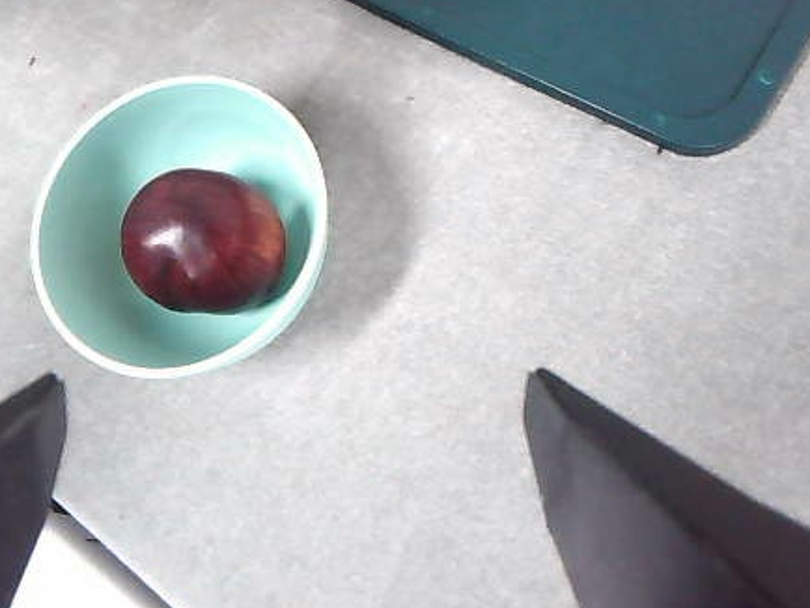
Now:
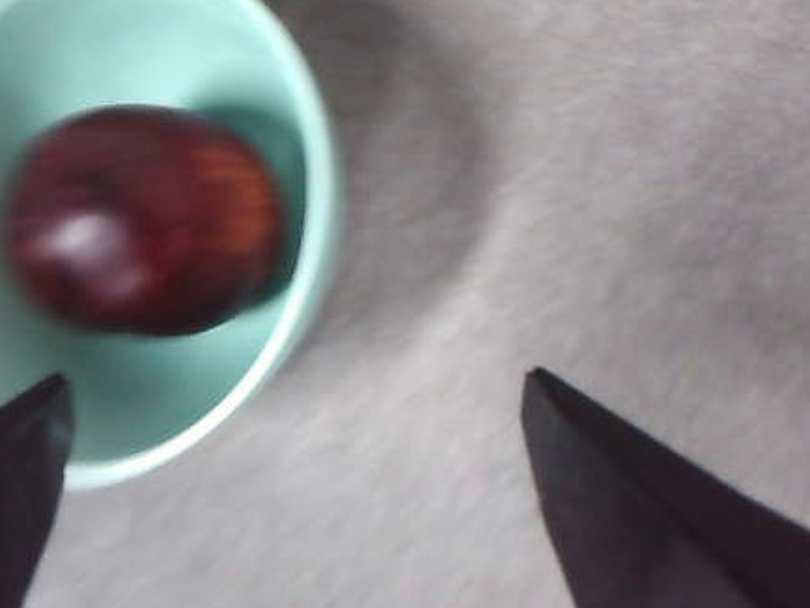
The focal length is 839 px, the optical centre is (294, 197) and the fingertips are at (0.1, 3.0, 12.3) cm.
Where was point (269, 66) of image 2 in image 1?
[285, 156]
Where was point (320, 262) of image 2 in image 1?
[315, 270]
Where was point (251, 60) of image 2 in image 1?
[273, 152]
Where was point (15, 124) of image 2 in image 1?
[115, 178]
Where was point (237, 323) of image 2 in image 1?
[250, 314]
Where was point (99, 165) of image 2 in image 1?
[191, 196]
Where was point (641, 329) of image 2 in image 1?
[496, 323]
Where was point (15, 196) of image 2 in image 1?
[136, 212]
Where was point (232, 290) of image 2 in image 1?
[256, 283]
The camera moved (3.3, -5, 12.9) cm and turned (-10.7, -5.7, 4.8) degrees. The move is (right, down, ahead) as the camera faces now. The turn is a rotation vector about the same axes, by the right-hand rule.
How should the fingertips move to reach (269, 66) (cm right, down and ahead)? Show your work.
Same point in image 1: (285, 156)
Lens distortion: small
Without the rotation = (285, 156) rotated by (10.7, 5.7, -4.8) degrees = (359, -7)
Disparity in x = 359 − 269 = 90 px
Pixels from centre = 359 − 294 = 65 px
Depth = (focal length × move right − pixels from centre × move ahead) ÷ disparity = (839 × 3.3 − 65 × 12.9) ÷ 90 = (2768.7 − 838.5) ÷ 90 = 1930.2 ÷ 90 = 21.4 cm
Right of the camera = (x − centre x) × depth ÷ focal length = (269 − 294) × 21.4 ÷ 839 = -0.6 cm
Down from the camera = (y − centre y) × depth ÷ focal length = (66 − 197) × 21.4 ÷ 839 = -3.3 cm
From the fingertips = (right, down, depth) − fingertips = (-0.6, -3.3, 21.4) − (0.1, 3.0, 12.3) = (-0.7, -6.3, 9.1) cm
Between the fingers? no
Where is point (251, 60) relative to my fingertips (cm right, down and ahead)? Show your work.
Same point in image 1: (273, 152)
Lens distortion: small
Without the rotation = (273, 152) rotated by (10.7, 5.7, -4.8) degrees = (347, -10)
Disparity in x = 347 − 251 = 96 px
Pixels from centre = 347 − 294 = 53 px
Depth = (focal length × move right − pixels from centre × move ahead) ÷ disparity = (839 × 3.3 − 53 × 12.9) ÷ 96 = (2768.7 − 683.7) ÷ 96 = 2085 ÷ 96 = 21.7 cm
Right of the camera = (x − centre x) × depth ÷ focal length = (251 − 294) × 21.7 ÷ 839 = -1.1 cm
Down from the camera = (y − centre y) × depth ÷ focal length = (60 − 197) × 21.7 ÷ 839 = -3.5 cm
From the fingertips = (right, down, depth) − fingertips = (-1.1, -3.5, 21.7) − (0.1, 3.0, 12.3) = (-1.2, -6.5, 9.4) cm
Between the fingers? no
